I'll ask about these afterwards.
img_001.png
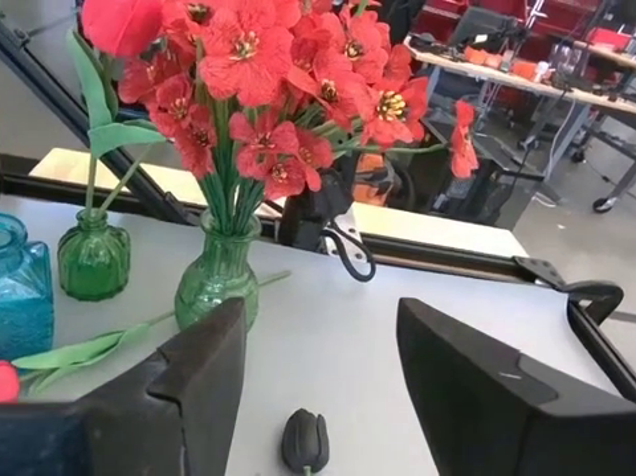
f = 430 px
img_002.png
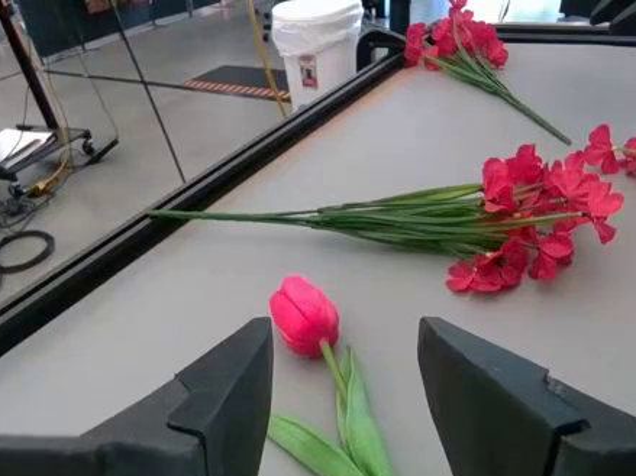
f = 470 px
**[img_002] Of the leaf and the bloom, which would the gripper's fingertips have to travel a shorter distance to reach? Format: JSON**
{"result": "leaf"}

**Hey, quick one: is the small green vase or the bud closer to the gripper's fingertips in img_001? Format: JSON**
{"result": "bud"}

